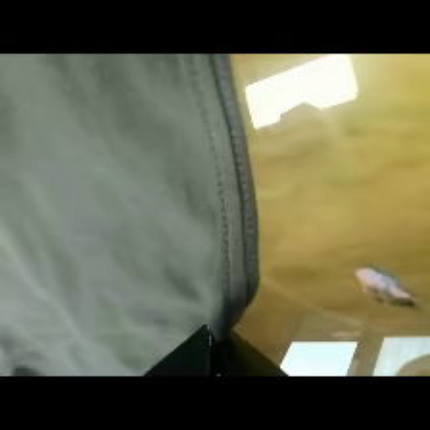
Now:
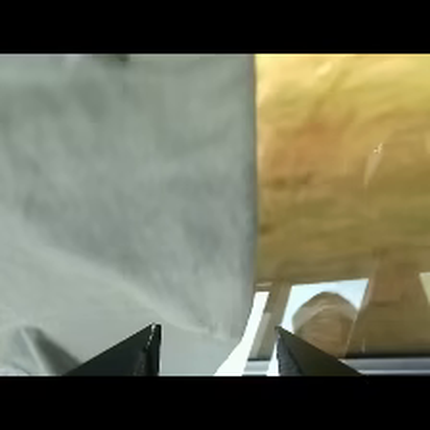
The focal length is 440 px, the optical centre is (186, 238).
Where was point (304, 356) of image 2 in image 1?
on the gripper
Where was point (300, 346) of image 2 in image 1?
on the gripper
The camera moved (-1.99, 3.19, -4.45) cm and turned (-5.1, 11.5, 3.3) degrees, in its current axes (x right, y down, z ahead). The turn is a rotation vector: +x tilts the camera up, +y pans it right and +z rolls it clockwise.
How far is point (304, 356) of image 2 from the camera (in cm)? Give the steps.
Same point in image 1: it moves with the camera, so can't triangulate
Depth by eye ≈ 15.5 cm
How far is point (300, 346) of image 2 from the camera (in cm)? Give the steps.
Same point in image 1: it moves with the camera, so can't triangulate
Depth by eye ≈ 16.6 cm
